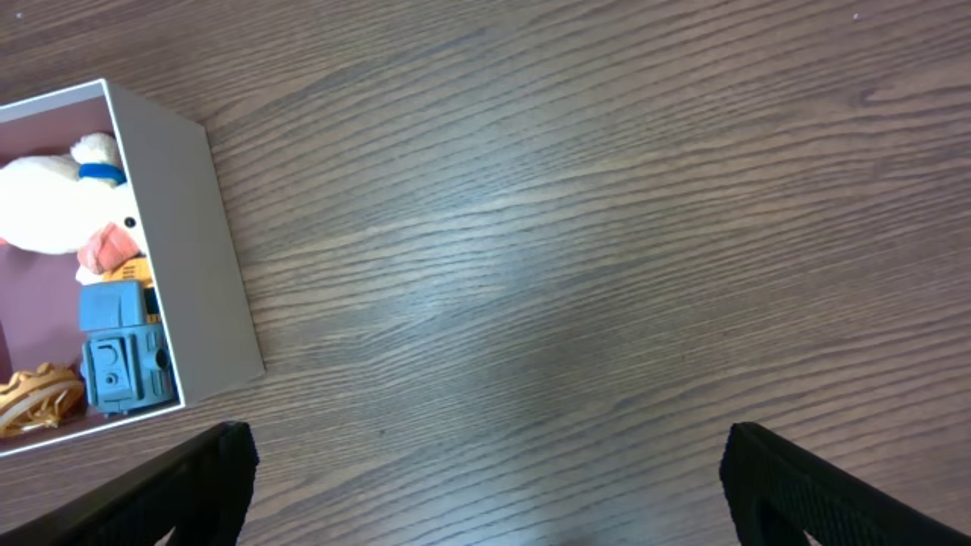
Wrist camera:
The gripper's remaining advance to be level with the blue toy is 0.168 meters.
With respect to the gripper tips, the lateral displacement of the blue toy is 0.213 meters to the left.
